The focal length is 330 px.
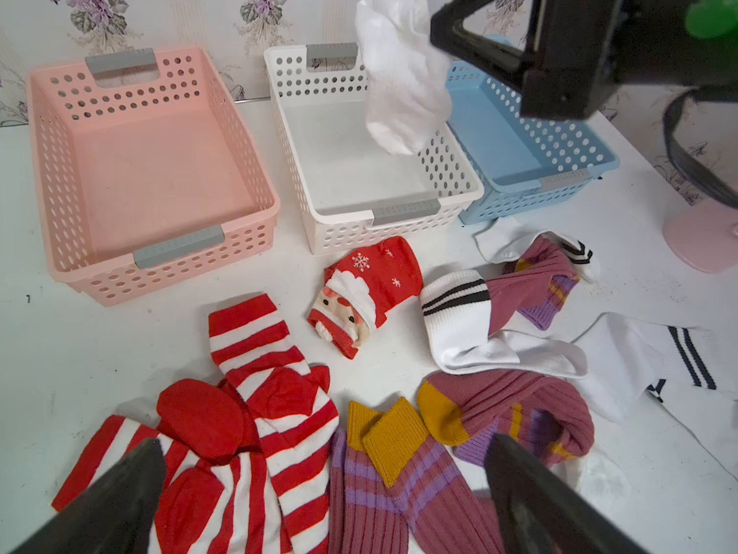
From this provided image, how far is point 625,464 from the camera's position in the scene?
38.5 centimetres

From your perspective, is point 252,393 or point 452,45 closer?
point 452,45

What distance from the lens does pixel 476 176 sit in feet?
1.337

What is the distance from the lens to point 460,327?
35.8 centimetres

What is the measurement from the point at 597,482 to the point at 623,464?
0.136ft

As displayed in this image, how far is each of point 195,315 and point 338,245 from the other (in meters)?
0.178

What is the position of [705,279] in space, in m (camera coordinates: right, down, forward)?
(0.474, 0.003, 0.538)

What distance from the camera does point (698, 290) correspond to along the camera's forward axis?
52.5cm

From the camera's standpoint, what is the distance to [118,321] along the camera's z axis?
315mm

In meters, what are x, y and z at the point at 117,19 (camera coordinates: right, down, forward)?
(-0.326, -0.313, 0.378)

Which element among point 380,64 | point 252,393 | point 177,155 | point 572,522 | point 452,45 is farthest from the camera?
point 177,155

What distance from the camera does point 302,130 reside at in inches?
19.50

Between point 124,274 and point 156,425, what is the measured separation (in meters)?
0.135

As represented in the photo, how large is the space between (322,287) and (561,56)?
0.971ft

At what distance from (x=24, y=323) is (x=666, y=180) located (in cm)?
101.9

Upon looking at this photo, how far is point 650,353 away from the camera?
1.414ft

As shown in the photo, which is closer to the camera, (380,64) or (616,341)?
(380,64)

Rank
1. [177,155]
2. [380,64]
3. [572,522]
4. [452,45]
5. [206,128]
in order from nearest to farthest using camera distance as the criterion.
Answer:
1. [572,522]
2. [452,45]
3. [380,64]
4. [177,155]
5. [206,128]

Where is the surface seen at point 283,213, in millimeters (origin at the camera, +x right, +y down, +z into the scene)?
(-115, -79, 421)

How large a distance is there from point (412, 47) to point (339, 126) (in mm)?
313

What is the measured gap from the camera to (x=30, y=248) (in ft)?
1.061

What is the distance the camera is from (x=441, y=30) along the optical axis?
0.201 meters

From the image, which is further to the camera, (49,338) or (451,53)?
(49,338)
